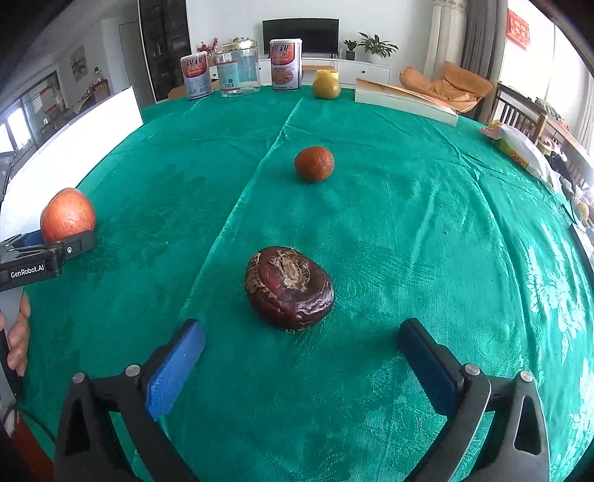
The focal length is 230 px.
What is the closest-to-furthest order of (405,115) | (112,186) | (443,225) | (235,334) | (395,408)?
(395,408), (235,334), (443,225), (112,186), (405,115)

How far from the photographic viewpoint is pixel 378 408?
0.295 ft

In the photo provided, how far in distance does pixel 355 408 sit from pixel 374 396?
0.036ft

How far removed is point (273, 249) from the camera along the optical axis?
115mm

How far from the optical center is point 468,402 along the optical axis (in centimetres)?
4.5

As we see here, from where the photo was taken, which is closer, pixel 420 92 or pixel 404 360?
pixel 404 360

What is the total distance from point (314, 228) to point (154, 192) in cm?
16.7

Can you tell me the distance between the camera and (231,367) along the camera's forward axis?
10.4 centimetres

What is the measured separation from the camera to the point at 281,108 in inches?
12.45

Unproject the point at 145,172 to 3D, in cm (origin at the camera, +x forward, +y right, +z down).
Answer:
(21.7, -18.8, -10.0)

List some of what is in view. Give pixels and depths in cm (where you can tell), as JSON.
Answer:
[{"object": "clear jar", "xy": [238, 69]}, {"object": "small orange-brown fruit", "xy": [314, 163], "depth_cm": 17.4}, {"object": "apple", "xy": [68, 216]}, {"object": "yellow-green fruit", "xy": [326, 88], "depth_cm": 33.4}]

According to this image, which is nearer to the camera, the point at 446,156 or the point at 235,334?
the point at 235,334

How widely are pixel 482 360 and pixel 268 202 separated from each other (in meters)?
0.190

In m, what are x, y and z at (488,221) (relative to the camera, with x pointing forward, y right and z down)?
(0.166, 0.183, -0.033)

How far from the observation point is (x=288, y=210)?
0.169m

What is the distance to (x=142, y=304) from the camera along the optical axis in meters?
0.122

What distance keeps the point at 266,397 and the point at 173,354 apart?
4.9 centimetres

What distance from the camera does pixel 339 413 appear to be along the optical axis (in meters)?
0.090
